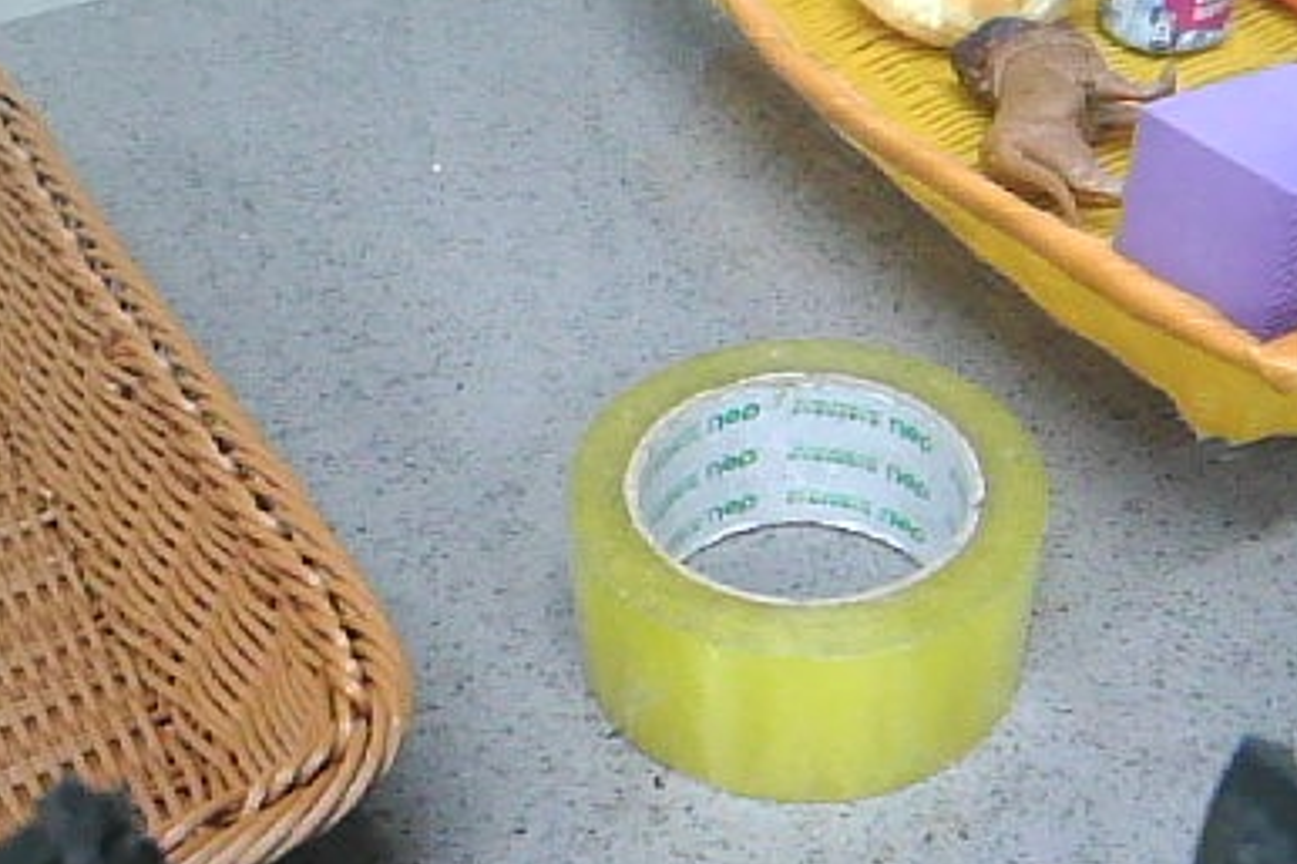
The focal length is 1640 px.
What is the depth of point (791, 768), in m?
0.361
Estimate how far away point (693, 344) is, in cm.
49.5
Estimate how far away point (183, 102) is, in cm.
61.0
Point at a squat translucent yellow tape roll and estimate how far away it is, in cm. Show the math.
Pixel: (764, 694)
Opposite edges: (576, 569), (1036, 569)
Span in pixels = 1036 - 576 = 460 px
Actual span ≈ 10.0 cm
Depth = focal length × actual span / span in pixels = 1640 × 10.0 / 460 = 35.7 cm
